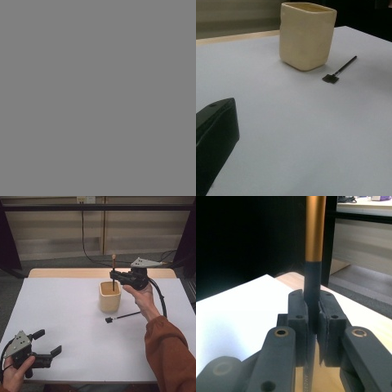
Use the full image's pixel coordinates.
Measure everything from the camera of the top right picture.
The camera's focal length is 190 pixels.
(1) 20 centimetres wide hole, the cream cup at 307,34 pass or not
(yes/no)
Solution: yes
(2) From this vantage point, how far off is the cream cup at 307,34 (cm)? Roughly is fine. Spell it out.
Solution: thirty-two centimetres
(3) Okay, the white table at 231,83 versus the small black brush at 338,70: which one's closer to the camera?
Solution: the white table
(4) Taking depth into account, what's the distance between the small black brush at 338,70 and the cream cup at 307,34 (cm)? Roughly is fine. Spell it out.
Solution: ten centimetres
